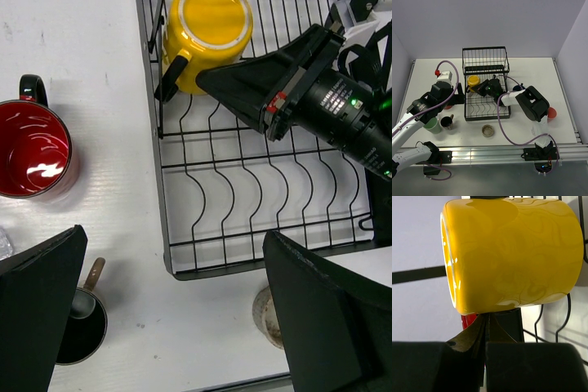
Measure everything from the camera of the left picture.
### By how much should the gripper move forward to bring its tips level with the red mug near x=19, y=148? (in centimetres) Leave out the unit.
18.4

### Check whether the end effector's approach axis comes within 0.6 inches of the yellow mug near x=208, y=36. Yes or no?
no

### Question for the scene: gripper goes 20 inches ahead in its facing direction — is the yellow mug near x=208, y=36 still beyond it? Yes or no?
no

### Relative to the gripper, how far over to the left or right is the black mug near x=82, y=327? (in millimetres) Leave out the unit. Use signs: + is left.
100

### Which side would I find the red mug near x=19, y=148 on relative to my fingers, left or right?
left

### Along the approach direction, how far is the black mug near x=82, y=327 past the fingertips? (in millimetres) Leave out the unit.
21

